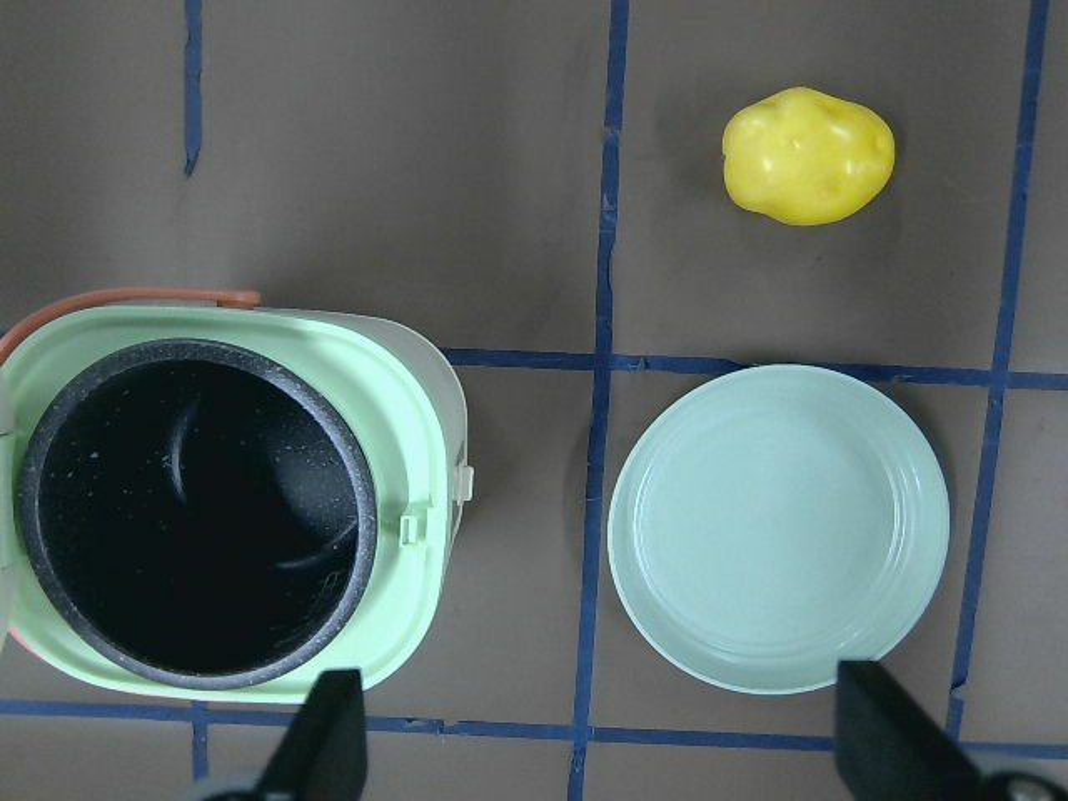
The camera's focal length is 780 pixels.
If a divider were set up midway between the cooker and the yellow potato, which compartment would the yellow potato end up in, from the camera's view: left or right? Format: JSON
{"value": "right"}

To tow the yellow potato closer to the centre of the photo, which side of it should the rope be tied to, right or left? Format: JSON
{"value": "left"}

